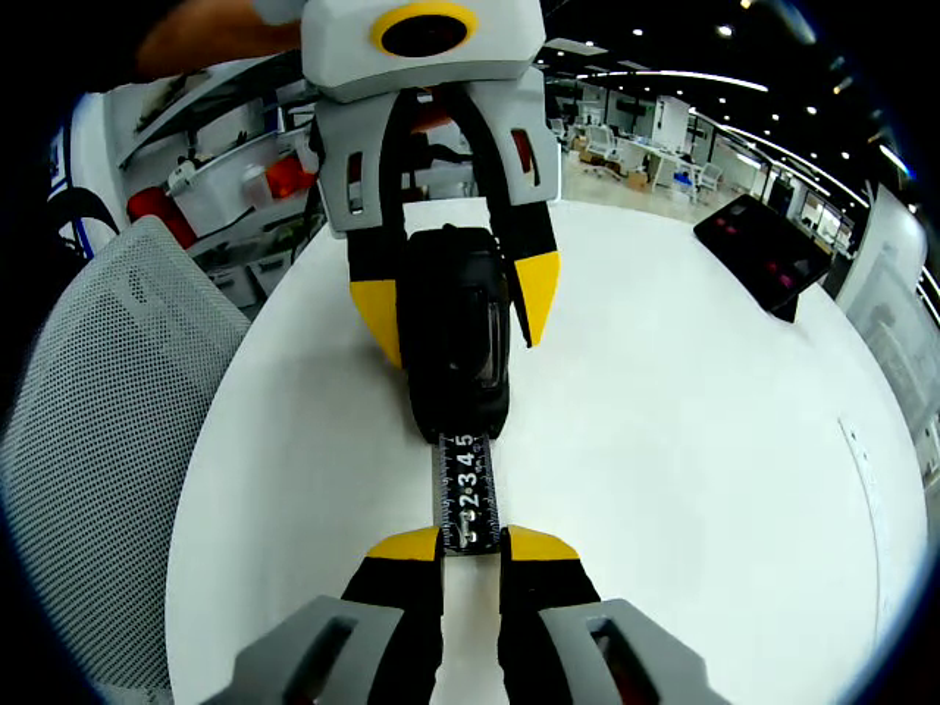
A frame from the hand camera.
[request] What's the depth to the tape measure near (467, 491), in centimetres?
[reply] It's about 12.8 centimetres away.
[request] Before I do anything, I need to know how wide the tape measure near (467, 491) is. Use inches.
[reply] Approximately 0.9 inches.
